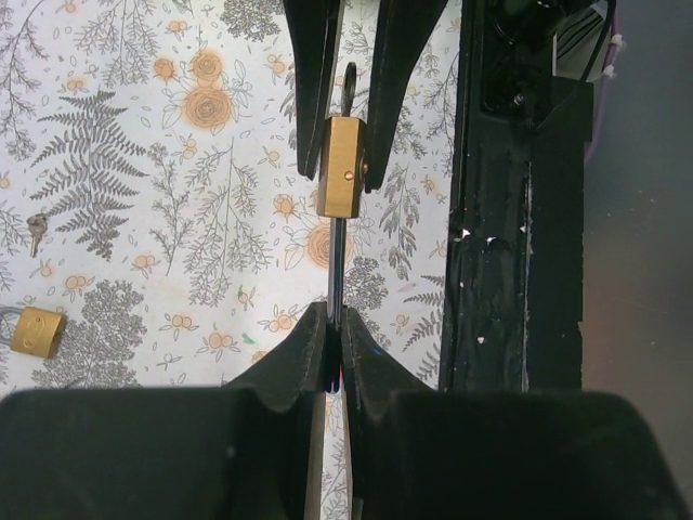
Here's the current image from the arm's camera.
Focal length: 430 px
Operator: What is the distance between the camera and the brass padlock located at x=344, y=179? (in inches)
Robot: ~4.4 in
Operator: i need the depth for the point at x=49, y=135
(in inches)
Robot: ~14.8 in
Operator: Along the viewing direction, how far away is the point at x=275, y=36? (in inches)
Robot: ~16.0 in
